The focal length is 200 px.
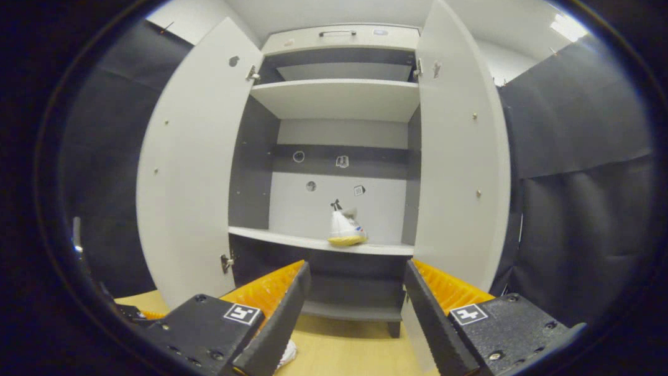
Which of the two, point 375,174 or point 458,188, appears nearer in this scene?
point 458,188

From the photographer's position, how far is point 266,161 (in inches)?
26.82

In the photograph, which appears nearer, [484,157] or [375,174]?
[484,157]

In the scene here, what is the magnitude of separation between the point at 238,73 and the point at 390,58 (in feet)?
1.506

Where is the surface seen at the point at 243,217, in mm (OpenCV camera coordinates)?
(-270, 97, 540)

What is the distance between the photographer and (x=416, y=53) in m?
0.421

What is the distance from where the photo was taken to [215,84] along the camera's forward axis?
338 mm

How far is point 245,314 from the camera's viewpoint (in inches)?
2.63

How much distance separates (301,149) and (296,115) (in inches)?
5.90

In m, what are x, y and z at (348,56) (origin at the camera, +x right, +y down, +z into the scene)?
(0.034, -0.481, 0.512)

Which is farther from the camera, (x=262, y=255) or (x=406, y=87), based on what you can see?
(x=262, y=255)

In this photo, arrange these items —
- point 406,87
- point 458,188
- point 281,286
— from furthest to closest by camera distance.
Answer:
point 406,87 > point 458,188 > point 281,286

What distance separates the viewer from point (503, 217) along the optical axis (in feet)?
0.437

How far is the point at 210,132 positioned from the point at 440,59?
0.504 meters

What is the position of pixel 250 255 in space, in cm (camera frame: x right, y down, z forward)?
(-26.9, 24.0, 55.9)

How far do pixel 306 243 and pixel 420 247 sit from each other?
0.781 ft

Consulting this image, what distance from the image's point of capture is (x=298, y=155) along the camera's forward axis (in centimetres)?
72.7

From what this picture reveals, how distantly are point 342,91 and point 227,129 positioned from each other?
0.331 metres

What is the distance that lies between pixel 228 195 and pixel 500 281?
4.554ft

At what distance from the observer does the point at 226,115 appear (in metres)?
0.413

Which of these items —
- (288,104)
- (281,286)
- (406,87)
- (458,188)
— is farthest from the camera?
(288,104)

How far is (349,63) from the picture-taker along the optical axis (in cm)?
54.7

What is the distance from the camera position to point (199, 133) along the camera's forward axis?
1.100ft
